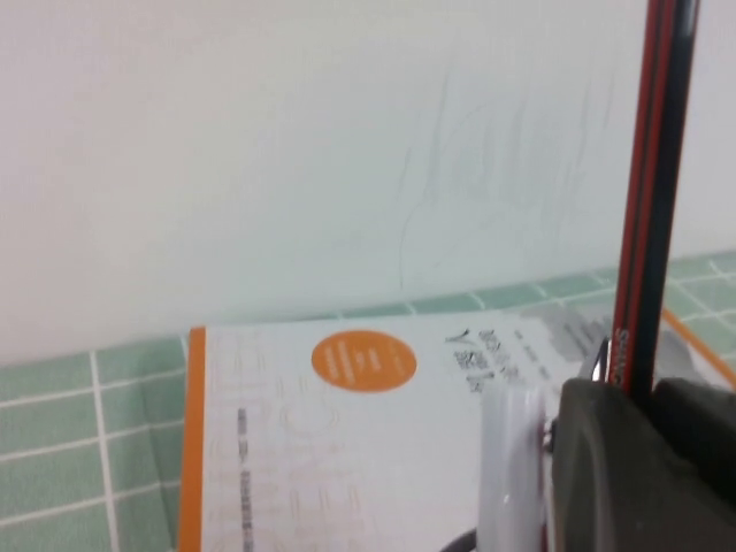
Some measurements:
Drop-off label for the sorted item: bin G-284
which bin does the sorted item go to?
It goes to bin G-284.
Compare the spot at [293, 128] with the spot at [38, 58]: which one is closer to the camera?
the spot at [38, 58]
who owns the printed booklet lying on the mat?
Can't tell who owns it from the photo.
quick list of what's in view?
A striped pencil-like stick, a printed booklet or pad, a gridded mat, a pale upright object, dark gripper parts and a plain wall-like backdrop.
What is the distance between the camera and the point at [652, 173], in inches? No need to be exact.
4 in
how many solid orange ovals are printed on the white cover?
just one
What's the range from the camera to the spot at [457, 263], in inches? No need to be exact.
20 in
